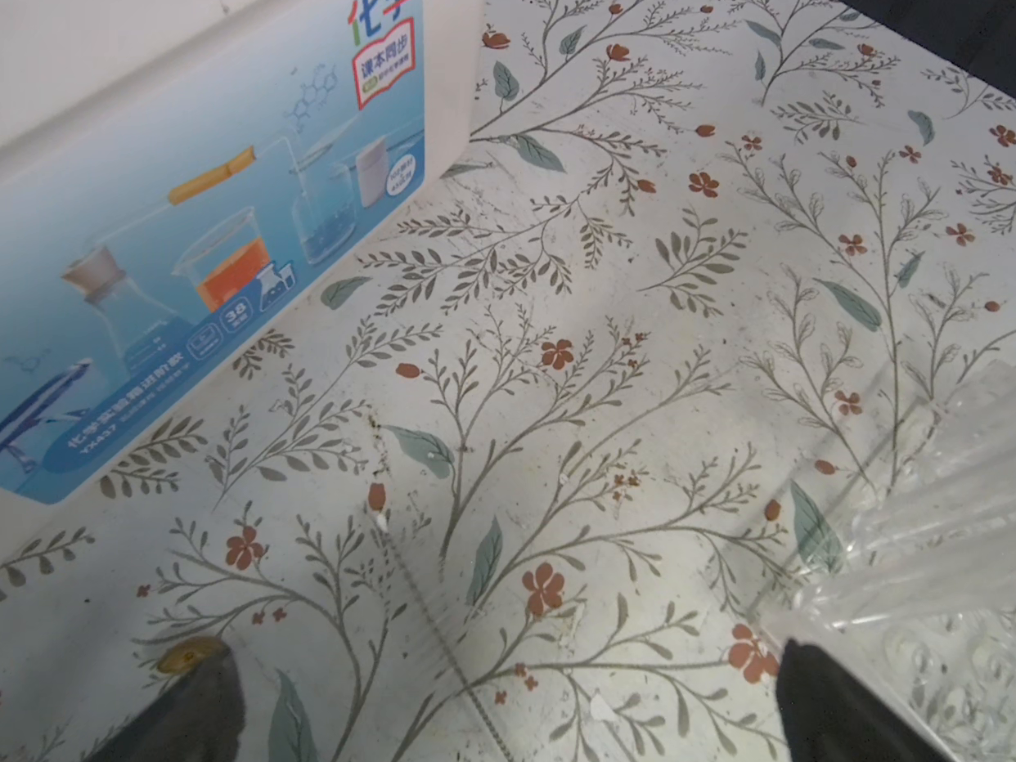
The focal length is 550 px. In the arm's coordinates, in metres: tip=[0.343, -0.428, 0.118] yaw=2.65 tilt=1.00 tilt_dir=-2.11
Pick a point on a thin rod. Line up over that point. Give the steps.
Thin rod: pixel (464, 681)
Spot straight below the gripper: (485, 698)
Gap right in the image ≈ -0.007 m
Gap up in the image ≈ 0.004 m
Image right, in the arm's axes = (cos(yaw), sin(yaw)) = (cos(2.65), sin(2.65)) = (-0.882, 0.472)
Image up, in the arm's axes = (-sin(yaw), cos(yaw)) = (-0.472, -0.882)
Move = gap right × image right + gap up × image up = -0.007 × (-0.882, 0.472) + 0.004 × (-0.472, -0.882) = (0.004, -0.007) m
Target = tip + move = (0.343, -0.428) + (0.004, -0.007) = (0.347, -0.435) m
Length of the move = √(0.004² + (-0.007)²) = 0.008 m
Lined up to begin with (within 0.02 m)? 0.008 < 0.02, so yes
